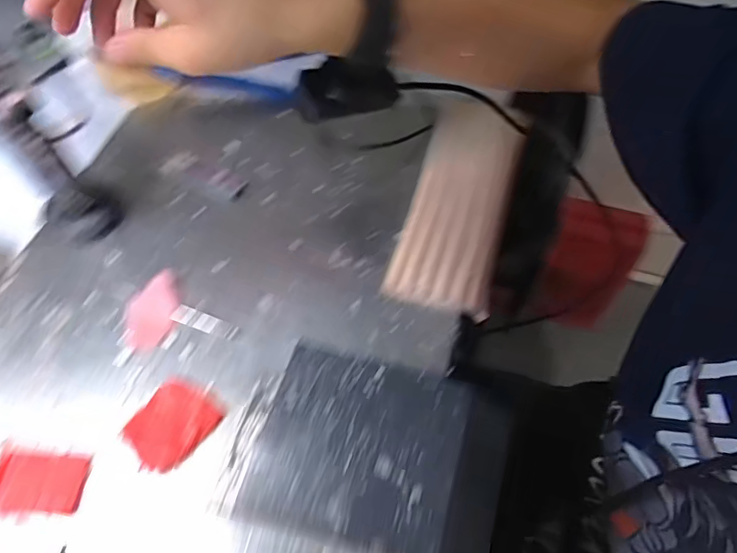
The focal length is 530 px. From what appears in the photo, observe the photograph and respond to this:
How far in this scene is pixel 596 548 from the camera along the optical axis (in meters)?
0.42

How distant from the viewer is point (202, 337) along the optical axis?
0.36m

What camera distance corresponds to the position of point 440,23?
328 millimetres

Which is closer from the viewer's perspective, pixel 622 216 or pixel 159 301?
pixel 159 301

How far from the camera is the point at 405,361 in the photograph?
1.150 feet

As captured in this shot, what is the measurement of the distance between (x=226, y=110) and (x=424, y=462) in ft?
1.18

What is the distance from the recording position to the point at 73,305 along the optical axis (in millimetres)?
377

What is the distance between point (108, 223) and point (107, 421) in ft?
0.50

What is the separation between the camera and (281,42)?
30.0 cm

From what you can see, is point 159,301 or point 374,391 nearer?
point 374,391

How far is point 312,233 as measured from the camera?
1.340ft

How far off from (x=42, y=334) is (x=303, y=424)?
23.1 centimetres

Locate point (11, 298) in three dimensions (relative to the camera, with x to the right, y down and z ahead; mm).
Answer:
(-253, 16, 377)

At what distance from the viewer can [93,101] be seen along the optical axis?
1.605 ft

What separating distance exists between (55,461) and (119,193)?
204 mm

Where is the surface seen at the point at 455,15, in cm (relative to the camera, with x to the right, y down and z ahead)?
(5.4, -16.2, 33.0)

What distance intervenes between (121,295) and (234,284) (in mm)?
79

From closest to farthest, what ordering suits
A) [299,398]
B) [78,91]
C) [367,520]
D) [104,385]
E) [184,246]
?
[367,520], [299,398], [104,385], [184,246], [78,91]

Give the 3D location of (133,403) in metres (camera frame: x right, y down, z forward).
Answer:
(-0.148, 0.080, 0.335)

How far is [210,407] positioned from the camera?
334 mm

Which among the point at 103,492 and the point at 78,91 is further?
the point at 78,91

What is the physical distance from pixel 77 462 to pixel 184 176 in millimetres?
222

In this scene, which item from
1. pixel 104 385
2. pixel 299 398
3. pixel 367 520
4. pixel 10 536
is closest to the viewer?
pixel 367 520
